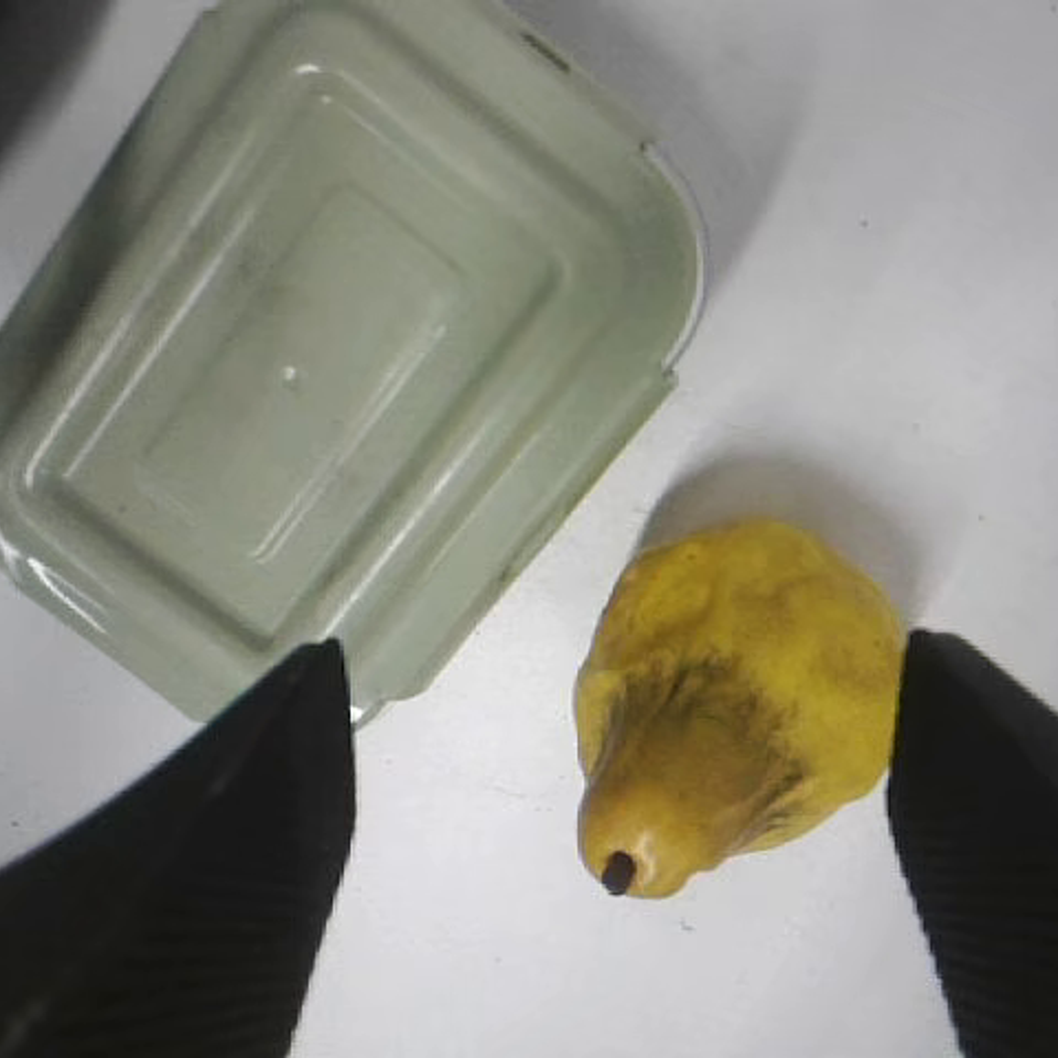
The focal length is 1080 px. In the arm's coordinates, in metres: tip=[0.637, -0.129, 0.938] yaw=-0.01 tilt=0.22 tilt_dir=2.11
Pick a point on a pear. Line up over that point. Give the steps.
Pear: pixel (741, 702)
Spot straight below the gripper: (678, 453)
Error right in the image ~ 0.015 m
Error up in the image ~ -0.033 m
Image right, in the arm's axes = (cos(yaw), sin(yaw)) = (cos(-0.01), sin(-0.01)) = (1.000, -0.010)
Image up, in the arm's axes = (-sin(yaw), cos(yaw)) = (0.010, 1.000)
Move = error right * image right + error up * image up = 0.015 * (1.000, -0.010) + (-0.033) * (0.010, 1.000) = (0.015, -0.033) m
New position = tip + move = (0.637, -0.129) + (0.015, -0.033) = (0.652, -0.162) m
Length of the move = sqrt(0.015**2 + (-0.033)**2) = 0.036 m
Lined up before moving (within 0.02 m)? 0.036 >= 0.02, so no
